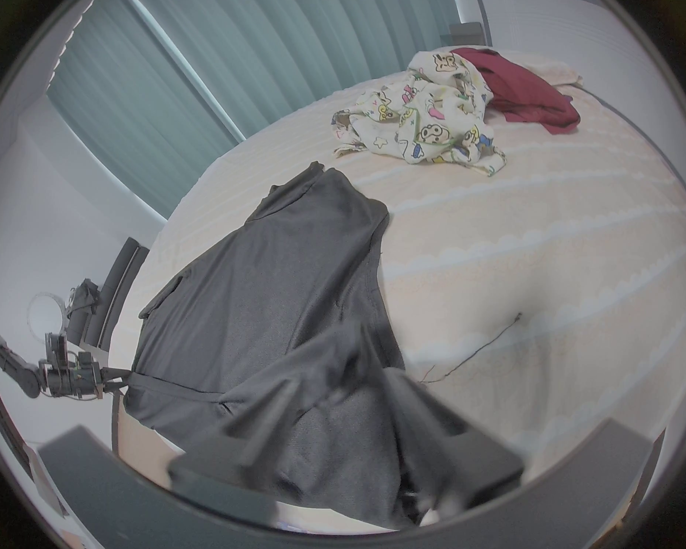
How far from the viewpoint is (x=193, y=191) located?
0.878 metres

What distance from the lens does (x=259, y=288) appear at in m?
0.221

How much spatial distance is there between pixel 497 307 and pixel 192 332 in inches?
14.66

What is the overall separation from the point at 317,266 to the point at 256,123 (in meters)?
1.597

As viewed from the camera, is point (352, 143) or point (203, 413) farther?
point (352, 143)

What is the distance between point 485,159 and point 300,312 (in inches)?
11.01

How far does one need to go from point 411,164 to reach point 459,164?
6.5cm

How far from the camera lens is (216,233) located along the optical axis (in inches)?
14.72

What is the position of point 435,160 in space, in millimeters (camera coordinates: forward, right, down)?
(218, 125, -152)

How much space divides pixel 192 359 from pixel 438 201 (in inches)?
14.71

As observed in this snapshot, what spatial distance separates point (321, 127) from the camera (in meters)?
0.486

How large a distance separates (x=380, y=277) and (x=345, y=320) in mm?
50

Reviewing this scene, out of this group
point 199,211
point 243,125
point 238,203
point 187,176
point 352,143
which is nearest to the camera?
point 352,143

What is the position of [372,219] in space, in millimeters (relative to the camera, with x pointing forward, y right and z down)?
(184, 30, -54)

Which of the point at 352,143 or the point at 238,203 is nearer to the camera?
the point at 352,143

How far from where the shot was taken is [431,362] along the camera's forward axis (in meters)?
0.125

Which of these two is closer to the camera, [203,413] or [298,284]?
[203,413]

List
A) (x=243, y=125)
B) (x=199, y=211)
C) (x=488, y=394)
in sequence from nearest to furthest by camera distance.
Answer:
1. (x=488, y=394)
2. (x=199, y=211)
3. (x=243, y=125)

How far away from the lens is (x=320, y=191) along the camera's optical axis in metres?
0.244

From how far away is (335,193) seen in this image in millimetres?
224

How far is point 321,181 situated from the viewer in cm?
24.2

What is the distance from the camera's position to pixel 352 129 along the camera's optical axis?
28.9cm

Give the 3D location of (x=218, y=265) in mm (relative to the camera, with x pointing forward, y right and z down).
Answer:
(291, -213, -16)
